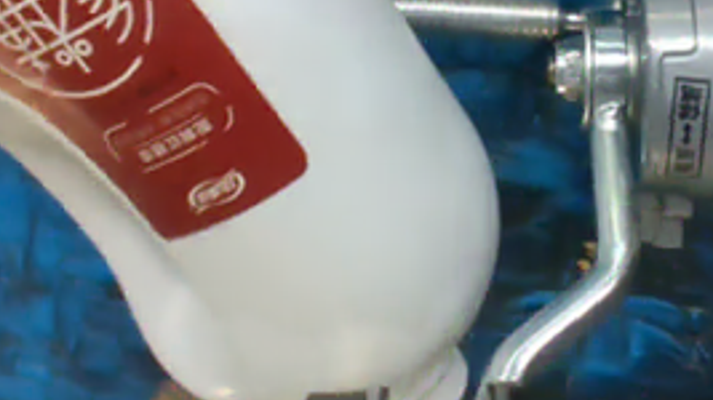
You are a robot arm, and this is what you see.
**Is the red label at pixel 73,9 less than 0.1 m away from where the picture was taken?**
no

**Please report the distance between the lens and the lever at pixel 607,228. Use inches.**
12.2 in

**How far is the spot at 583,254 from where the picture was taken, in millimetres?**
424 mm

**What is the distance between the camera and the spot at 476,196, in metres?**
0.318 m

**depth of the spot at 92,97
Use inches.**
11.1 in

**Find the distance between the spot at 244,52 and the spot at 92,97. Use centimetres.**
3.7 cm

